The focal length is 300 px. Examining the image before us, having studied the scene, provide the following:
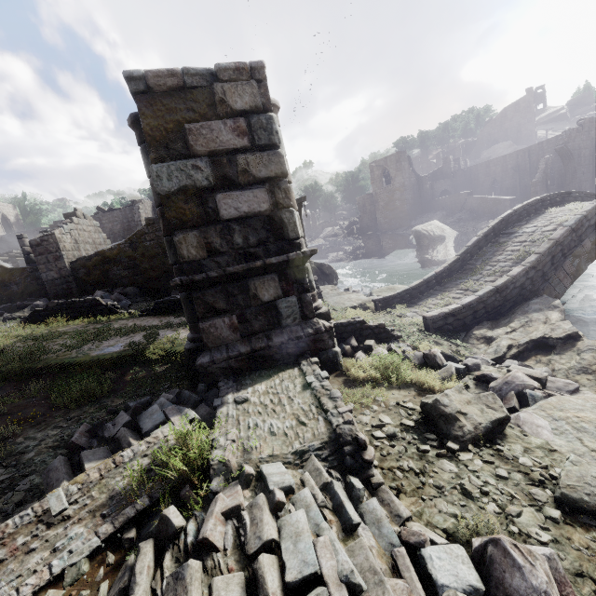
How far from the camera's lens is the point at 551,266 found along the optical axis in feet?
35.5

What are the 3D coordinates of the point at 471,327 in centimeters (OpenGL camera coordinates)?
(609, -103, -1045)

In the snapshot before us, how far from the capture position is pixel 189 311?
6805 mm

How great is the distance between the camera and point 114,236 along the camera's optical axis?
33.9 m

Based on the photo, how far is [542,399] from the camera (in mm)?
5496

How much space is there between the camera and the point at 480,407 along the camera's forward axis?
15.6ft

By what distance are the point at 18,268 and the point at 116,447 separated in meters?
16.5

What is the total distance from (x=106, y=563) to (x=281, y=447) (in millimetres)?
2112

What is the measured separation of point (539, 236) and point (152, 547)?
51.9ft

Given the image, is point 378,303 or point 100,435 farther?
point 378,303

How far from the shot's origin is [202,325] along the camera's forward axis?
20.5 ft

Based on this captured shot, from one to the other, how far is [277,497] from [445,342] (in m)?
8.16

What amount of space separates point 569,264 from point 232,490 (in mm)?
13485

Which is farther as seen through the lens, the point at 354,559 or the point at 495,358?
the point at 495,358

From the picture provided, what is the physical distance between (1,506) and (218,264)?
461cm

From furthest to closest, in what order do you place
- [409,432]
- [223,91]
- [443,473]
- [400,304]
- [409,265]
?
[409,265], [400,304], [223,91], [409,432], [443,473]

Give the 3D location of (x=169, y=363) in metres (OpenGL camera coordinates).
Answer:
(-3.31, -1.70, -7.71)

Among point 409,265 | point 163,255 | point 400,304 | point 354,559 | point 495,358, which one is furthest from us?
point 409,265

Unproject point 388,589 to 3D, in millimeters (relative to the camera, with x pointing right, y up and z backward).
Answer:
(751, -2415, -2465)

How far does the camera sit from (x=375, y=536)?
2961 millimetres

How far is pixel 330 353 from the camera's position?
6.79 meters

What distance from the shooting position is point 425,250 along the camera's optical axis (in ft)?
106

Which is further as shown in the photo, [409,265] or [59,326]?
[409,265]
